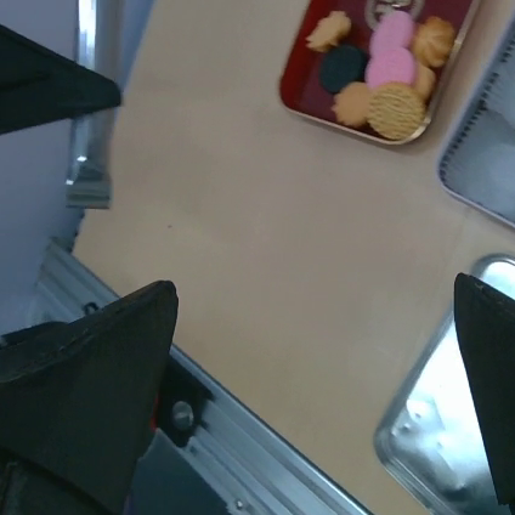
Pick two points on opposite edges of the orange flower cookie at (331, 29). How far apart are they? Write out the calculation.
Real size ≈ 4.2 cm
Opposite edges: (312, 49), (346, 14)
Apparent size = sqrt((346 - 312)^2 + (49 - 14)^2) = 49 px
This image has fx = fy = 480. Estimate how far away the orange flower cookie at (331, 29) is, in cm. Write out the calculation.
Depth = focal length * real size / apparent size = 480 * 4.2 / 49 = 41.1 cm
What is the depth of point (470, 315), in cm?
13.0
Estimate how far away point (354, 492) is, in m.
0.387
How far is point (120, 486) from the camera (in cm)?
10.8
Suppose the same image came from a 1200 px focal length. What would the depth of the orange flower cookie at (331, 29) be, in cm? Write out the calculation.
Depth = focal length * real size / apparent size = 1200 * 4.2 / 49 = 102.9 cm
